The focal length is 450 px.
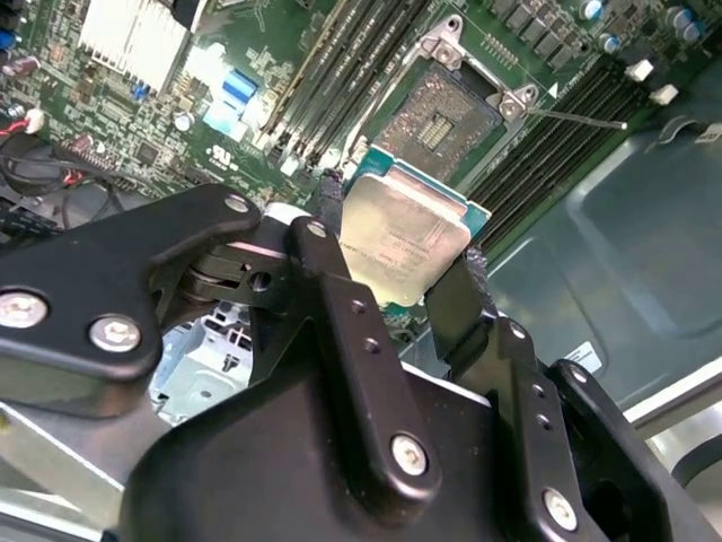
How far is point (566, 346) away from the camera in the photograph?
0.216 m

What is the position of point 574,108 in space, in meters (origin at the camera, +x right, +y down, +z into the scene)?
(0.119, -0.088, 0.244)

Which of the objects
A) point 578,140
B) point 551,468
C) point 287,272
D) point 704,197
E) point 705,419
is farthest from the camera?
point 705,419

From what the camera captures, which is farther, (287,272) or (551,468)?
(287,272)

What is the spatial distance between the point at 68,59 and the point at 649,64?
11.87 inches

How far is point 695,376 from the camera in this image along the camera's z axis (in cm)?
15.2

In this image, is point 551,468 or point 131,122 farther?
point 131,122

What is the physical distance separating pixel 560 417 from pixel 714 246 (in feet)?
0.475

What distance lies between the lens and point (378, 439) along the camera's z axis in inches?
2.39

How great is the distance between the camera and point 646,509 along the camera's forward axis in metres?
0.082

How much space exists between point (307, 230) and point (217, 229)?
23mm

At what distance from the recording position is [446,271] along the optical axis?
153 mm

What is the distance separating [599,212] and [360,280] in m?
0.167

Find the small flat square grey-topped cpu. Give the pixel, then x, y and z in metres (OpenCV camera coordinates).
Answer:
[405,243], at (0.015, -0.008, 0.145)

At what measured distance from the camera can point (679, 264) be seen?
190mm

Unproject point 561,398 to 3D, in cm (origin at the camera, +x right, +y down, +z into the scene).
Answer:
(4.9, 3.1, 10.8)

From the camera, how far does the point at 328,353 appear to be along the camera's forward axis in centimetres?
7.7

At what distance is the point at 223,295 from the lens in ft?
0.334
